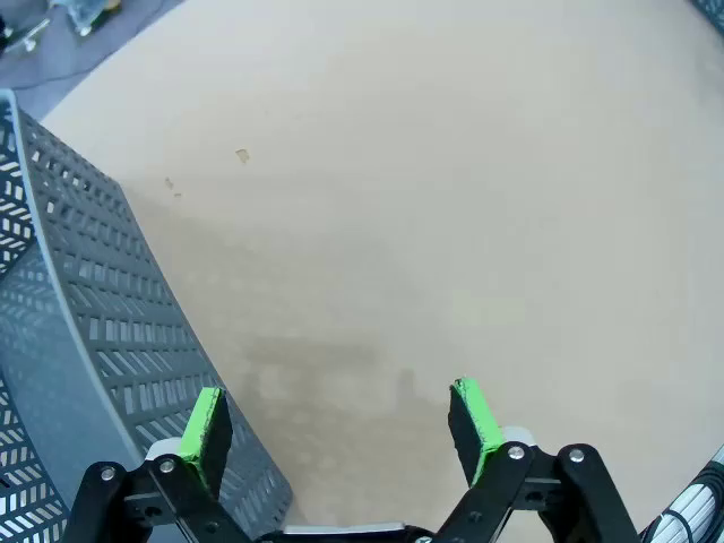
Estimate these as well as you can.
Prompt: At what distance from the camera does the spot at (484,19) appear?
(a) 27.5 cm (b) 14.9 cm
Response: a

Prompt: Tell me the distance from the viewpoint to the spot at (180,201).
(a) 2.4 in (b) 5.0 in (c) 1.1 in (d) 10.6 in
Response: d

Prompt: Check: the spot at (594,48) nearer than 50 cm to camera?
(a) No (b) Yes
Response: b

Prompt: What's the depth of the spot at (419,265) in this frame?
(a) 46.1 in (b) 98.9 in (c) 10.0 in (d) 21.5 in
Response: c

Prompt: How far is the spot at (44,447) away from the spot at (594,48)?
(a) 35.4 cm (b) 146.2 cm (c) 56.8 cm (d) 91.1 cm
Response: c

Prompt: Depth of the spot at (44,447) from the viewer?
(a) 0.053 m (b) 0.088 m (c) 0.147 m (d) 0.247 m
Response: d

